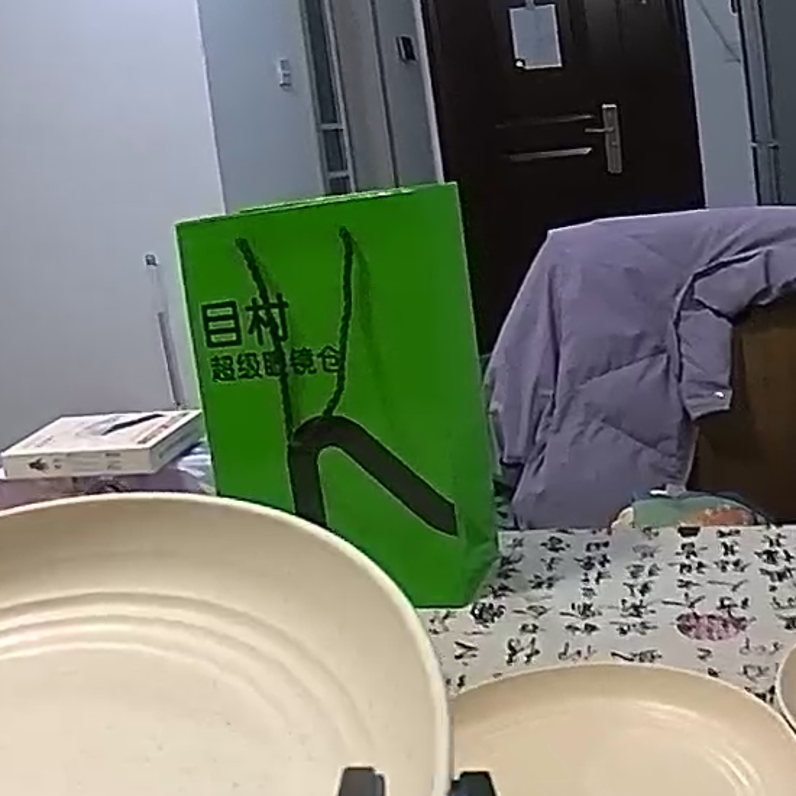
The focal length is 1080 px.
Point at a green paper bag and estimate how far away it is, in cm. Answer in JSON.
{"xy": [332, 310], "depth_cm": 68.9}
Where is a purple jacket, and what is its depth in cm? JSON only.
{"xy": [612, 350], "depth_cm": 133.2}
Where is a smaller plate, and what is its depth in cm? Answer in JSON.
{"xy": [662, 761], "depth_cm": 52.5}
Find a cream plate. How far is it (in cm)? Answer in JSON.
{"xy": [99, 683], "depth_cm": 21.7}
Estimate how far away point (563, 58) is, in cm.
468.3
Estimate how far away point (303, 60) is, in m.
3.530
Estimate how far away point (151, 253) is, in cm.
305.5
